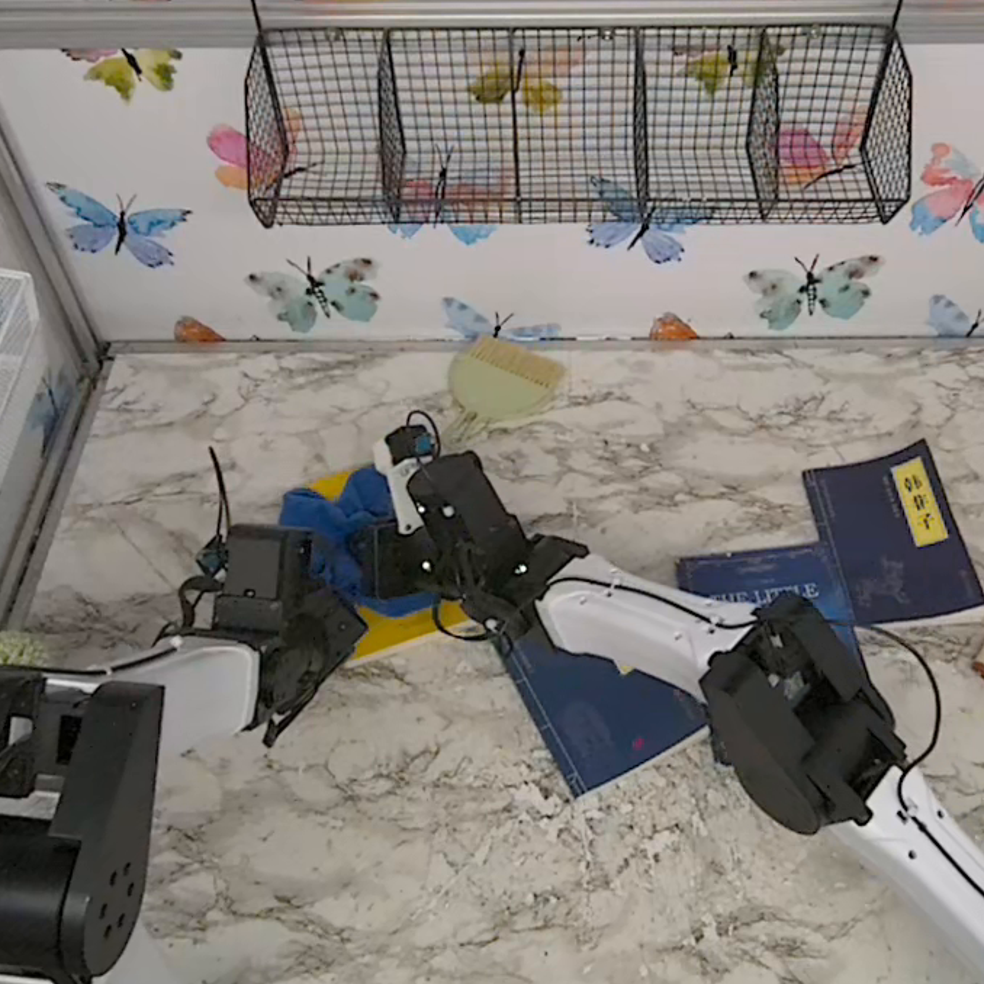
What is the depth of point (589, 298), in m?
1.227
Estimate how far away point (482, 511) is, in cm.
85.3
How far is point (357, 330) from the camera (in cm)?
126.0
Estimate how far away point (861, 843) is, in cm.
67.5
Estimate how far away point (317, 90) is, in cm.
98.7
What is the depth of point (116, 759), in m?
0.489
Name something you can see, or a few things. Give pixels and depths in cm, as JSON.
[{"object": "dark blue horse-cover book", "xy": [886, 524], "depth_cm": 106.9}, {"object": "green scrub brush", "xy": [494, 382], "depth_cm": 120.3}]
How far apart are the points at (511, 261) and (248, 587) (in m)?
0.549
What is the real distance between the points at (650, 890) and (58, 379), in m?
0.849
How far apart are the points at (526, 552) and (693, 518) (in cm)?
27.4
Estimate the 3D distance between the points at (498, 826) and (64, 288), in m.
0.740
